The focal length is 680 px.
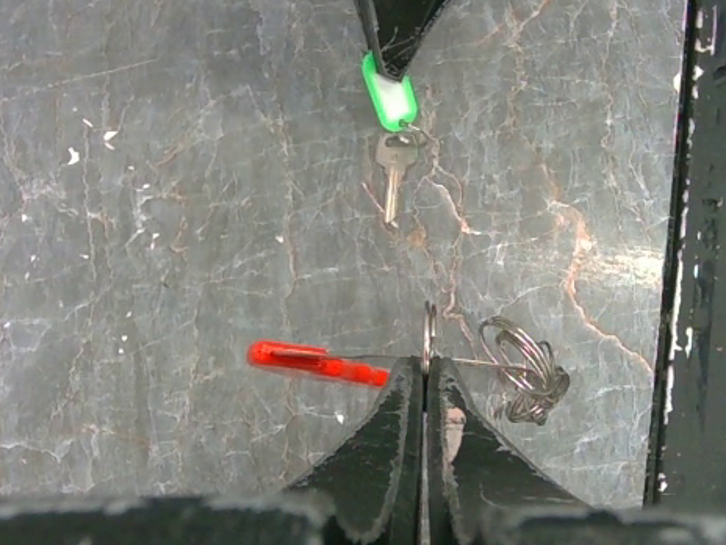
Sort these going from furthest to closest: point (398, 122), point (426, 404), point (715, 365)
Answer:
point (398, 122), point (715, 365), point (426, 404)

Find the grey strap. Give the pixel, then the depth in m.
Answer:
(528, 375), 0.347 m

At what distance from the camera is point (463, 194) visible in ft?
1.231

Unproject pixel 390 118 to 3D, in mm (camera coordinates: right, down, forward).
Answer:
(16, -83, 368)

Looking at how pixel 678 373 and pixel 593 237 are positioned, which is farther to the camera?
pixel 593 237

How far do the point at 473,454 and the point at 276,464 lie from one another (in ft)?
0.945

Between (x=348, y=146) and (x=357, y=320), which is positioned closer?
(x=357, y=320)

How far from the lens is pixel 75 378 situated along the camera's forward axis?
39.4 cm

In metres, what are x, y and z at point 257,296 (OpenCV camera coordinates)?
(-0.057, 0.014, 0.385)

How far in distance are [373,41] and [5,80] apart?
0.258m

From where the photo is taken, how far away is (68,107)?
43.5 cm

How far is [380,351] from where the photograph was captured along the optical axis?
0.364 m

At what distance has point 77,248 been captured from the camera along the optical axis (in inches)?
16.22

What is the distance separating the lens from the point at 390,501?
0.248 ft

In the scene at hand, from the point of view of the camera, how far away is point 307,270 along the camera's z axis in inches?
15.06

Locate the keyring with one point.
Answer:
[431,329]

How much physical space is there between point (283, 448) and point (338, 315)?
7.6 cm

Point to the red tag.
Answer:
[309,359]

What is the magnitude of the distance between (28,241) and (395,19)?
0.253m

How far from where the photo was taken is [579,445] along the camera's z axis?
0.334 metres
